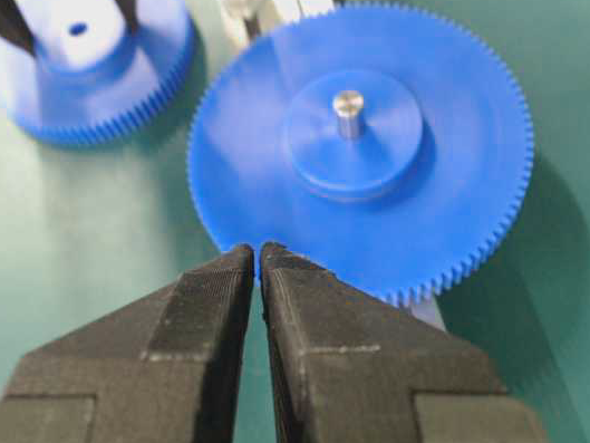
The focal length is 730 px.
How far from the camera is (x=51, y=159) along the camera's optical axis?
0.403 metres

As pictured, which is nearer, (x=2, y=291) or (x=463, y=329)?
(x=463, y=329)

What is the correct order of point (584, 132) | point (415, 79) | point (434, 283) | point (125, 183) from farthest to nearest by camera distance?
point (125, 183)
point (584, 132)
point (415, 79)
point (434, 283)

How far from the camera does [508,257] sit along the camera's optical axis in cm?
33.9

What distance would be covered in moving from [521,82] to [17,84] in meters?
0.275

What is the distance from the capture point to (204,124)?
330 millimetres

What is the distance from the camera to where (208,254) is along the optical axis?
14.32 inches

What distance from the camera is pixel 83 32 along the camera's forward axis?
16.25 inches

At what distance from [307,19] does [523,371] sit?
18.8 cm

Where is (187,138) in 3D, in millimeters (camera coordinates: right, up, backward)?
(-58, 45, -394)

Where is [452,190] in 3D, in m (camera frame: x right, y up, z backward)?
(0.065, 0.013, -0.301)

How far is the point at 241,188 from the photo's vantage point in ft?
1.035

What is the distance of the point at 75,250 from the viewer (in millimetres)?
377

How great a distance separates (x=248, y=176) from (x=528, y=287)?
0.447ft

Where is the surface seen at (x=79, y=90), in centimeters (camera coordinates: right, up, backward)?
(-11.9, 7.2, -39.8)

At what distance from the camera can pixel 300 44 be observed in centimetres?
34.1

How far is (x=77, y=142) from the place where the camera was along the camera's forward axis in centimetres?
40.0

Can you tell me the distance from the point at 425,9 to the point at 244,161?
154 millimetres

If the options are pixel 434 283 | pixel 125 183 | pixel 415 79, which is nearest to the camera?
pixel 434 283

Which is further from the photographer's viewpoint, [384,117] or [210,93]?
[210,93]

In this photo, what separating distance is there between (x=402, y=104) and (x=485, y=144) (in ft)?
0.127

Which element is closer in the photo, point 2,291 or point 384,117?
point 384,117

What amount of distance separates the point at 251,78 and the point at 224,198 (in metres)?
0.061
